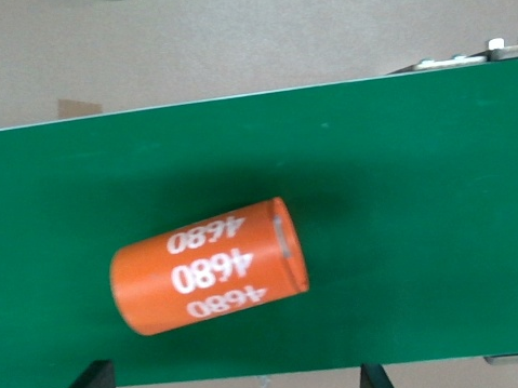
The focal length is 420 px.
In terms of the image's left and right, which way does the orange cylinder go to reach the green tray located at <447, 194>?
right

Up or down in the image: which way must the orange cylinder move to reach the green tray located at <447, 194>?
up

